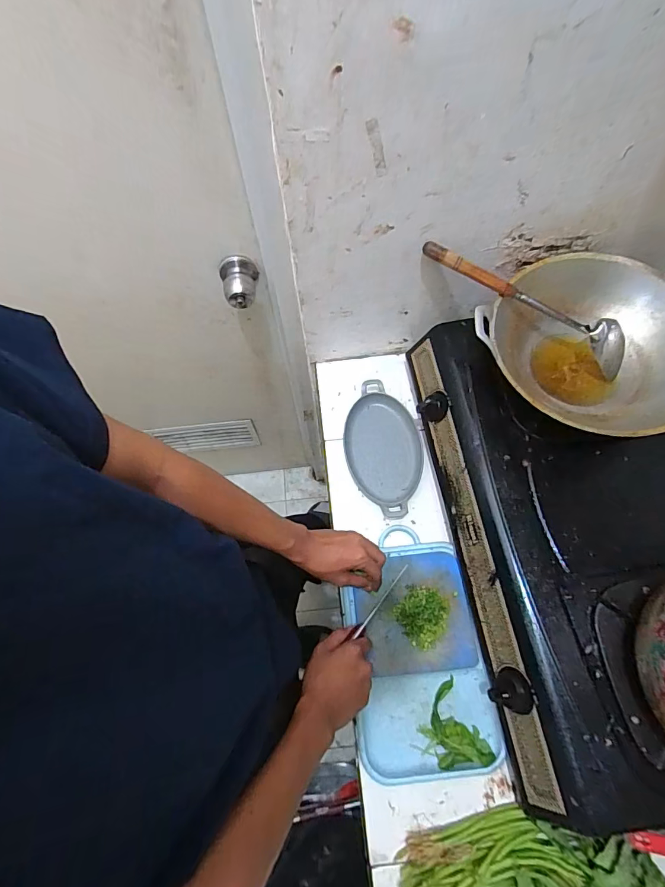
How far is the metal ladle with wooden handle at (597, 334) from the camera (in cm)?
60.5
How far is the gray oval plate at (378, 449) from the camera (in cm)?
74.2
